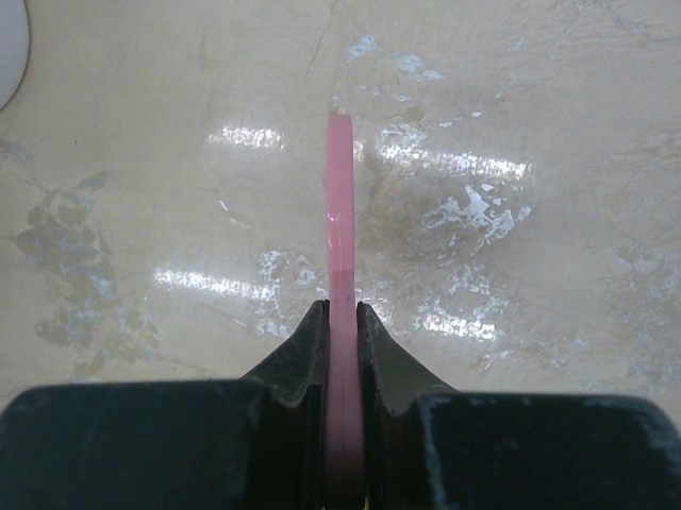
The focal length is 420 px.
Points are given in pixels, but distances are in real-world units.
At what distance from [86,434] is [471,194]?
1.004 ft

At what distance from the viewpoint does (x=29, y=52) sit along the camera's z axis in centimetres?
34.3

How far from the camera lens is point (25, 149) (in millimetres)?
359

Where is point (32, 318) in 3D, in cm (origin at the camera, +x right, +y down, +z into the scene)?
(-29.7, 5.3, 38.8)

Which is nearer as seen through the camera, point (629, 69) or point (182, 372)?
point (629, 69)

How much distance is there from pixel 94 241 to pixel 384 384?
0.369 metres

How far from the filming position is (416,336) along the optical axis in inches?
13.19

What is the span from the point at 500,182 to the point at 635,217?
0.098 meters

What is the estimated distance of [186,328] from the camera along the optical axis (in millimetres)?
365

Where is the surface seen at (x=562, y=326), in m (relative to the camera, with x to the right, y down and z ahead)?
(0.162, 0.050, 0.317)

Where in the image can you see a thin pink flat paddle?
(341, 203)

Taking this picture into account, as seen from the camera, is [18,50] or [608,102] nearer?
[608,102]

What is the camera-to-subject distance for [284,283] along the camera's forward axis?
13.54 inches

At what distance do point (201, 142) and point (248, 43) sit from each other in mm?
84

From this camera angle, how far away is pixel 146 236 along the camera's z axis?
14.00 inches

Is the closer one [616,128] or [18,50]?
[616,128]

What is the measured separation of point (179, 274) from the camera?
1.171 ft

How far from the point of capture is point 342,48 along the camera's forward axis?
306 millimetres
